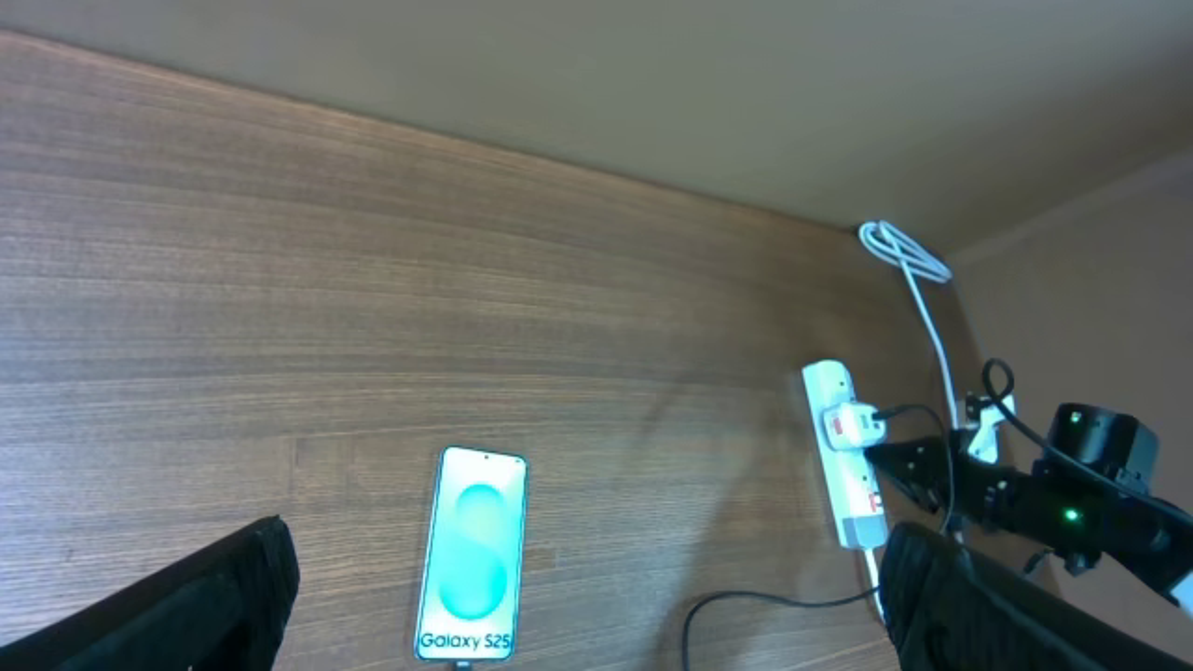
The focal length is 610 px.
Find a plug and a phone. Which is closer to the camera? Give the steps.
Plug: at (854, 431), depth ≈ 62.8 cm
Phone: at (466, 630), depth ≈ 41.6 cm
Compare the depths: 41.6 < 62.8
Answer: phone
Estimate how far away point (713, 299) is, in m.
0.66
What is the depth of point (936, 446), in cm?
59.6
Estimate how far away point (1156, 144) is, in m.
0.73
